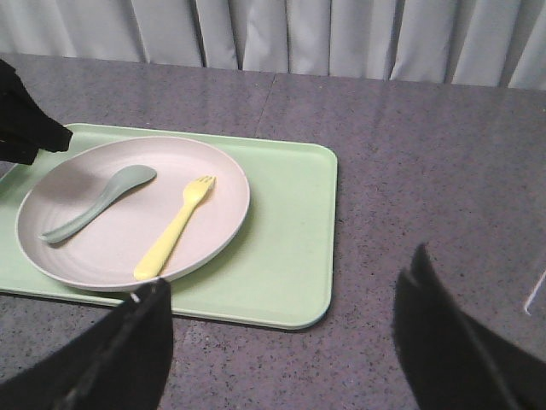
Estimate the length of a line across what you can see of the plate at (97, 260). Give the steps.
Real size ≈ 21.9 cm
Edge pixels: (19, 241), (248, 185)
Size in the image = √((248 − 19)² + (241 − 185)²) = 236 px
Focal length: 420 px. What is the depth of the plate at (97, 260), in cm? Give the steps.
Depth = focal length × real size ÷ size in the image = 420 × 21.9 ÷ 236 = 39.0 cm
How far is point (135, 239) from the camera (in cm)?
42.0
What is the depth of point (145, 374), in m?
0.097
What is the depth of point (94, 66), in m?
0.748
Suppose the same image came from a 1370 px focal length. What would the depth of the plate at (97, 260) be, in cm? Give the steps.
Depth = focal length × real size ÷ size in the image = 1370 × 21.9 ÷ 236 = 127.1 cm
